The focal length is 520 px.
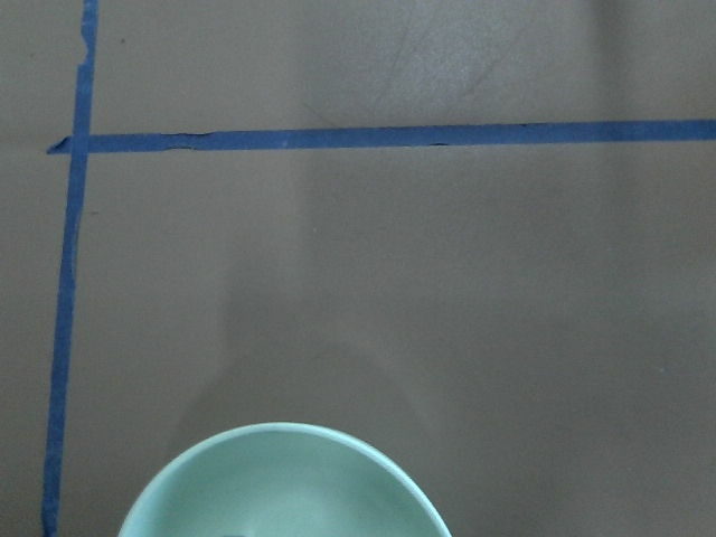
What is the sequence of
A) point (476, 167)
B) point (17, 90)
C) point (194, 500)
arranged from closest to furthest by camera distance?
point (194, 500)
point (476, 167)
point (17, 90)

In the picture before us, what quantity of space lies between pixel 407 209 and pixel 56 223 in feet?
0.61

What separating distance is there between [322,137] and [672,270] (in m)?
0.18

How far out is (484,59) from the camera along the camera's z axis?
0.25m

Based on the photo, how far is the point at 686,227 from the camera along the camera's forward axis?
236 millimetres

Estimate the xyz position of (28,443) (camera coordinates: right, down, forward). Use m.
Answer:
(-0.170, 0.091, 0.264)

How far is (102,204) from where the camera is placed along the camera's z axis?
0.27 metres

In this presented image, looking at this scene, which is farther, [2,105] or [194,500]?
[2,105]

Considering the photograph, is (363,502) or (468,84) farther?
(468,84)

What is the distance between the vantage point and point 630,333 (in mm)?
235

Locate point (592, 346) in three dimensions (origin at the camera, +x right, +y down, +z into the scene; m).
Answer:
(0.107, 0.036, 0.237)

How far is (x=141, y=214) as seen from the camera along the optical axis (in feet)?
0.88

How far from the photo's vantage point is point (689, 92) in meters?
0.24

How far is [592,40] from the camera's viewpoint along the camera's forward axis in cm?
24.9

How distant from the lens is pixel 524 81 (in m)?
0.25

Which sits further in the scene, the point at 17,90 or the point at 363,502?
the point at 17,90

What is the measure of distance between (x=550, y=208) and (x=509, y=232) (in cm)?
2.2

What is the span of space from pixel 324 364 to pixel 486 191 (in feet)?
0.37

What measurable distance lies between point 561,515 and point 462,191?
15.4cm

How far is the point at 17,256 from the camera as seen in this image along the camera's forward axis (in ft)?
0.90

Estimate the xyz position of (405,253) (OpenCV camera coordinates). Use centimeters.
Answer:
(2.2, -0.7, 25.0)

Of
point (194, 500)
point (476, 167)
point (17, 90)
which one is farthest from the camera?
point (17, 90)

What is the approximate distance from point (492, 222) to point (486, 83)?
2.71 inches
